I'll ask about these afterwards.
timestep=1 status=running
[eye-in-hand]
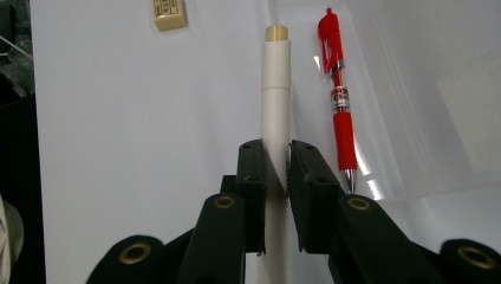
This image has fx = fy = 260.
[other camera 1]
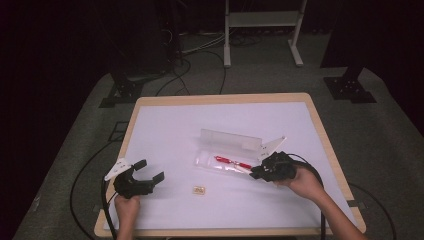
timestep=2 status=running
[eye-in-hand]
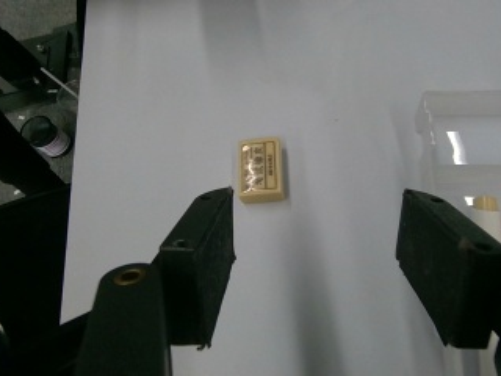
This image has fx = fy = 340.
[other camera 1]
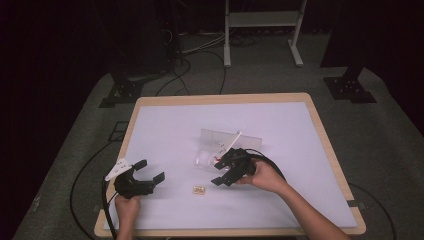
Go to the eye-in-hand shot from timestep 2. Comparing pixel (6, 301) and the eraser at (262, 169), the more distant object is pixel (6, 301).
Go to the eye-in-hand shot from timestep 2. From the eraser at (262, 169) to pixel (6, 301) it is 29.7 cm.
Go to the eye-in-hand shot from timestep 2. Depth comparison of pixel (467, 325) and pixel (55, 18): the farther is pixel (55, 18).
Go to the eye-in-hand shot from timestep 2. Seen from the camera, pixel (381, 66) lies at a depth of 20.0 cm.
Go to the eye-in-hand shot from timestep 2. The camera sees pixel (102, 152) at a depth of 21.7 cm.
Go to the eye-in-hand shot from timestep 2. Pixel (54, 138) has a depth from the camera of 106.2 cm.
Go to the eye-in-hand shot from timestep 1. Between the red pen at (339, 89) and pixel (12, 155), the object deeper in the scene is pixel (12, 155).
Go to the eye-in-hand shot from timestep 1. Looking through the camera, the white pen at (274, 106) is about 9.9 cm away.
